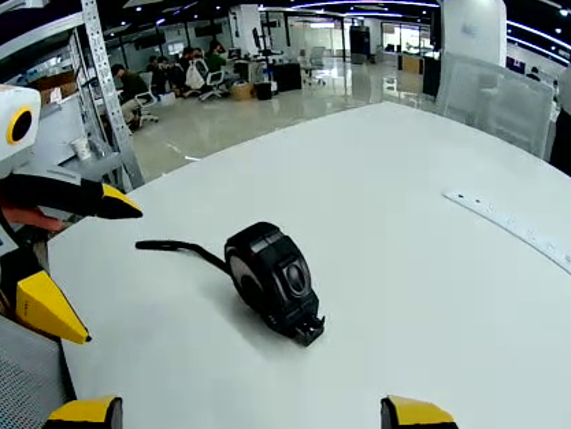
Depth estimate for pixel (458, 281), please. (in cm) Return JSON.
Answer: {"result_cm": 29}
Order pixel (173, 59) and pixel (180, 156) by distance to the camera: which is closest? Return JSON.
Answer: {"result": "pixel (180, 156)"}
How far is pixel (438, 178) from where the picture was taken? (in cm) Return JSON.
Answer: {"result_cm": 49}
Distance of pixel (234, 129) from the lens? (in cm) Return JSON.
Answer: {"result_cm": 333}
